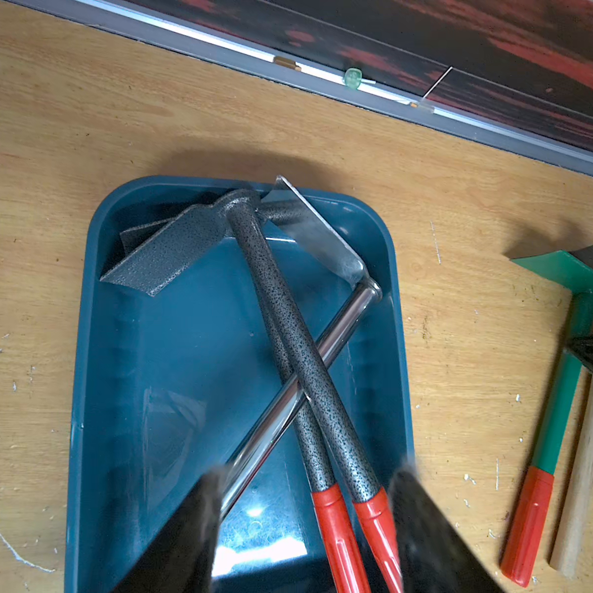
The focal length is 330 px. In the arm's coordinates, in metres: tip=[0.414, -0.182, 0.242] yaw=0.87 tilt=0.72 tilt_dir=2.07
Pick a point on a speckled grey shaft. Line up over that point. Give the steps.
Speckled grey shaft: at (309, 367)
Where the gripper would land: (222, 405)
Offset right in the picture: about 0.056 m
Offset up in the picture: about 0.031 m
Picture right, in the arm's axes = (cos(yaw), sin(yaw)) = (cos(0.87), sin(0.87)) = (0.645, 0.764)
Picture up, in the arm's axes = (-sin(yaw), cos(yaw)) = (-0.764, 0.645)
Move = offset right * picture right + offset up * picture up = 0.056 * (0.645, 0.764) + 0.031 * (-0.764, 0.645) = (0.012, 0.063) m
Goal = tip + move = (0.414, -0.182) + (0.012, 0.063) = (0.426, -0.119) m
Length of the move = sqrt(0.012^2 + 0.063^2) = 0.064 m
Lined up to begin with (within 0.02 m)? 0.064 >= 0.02, so no
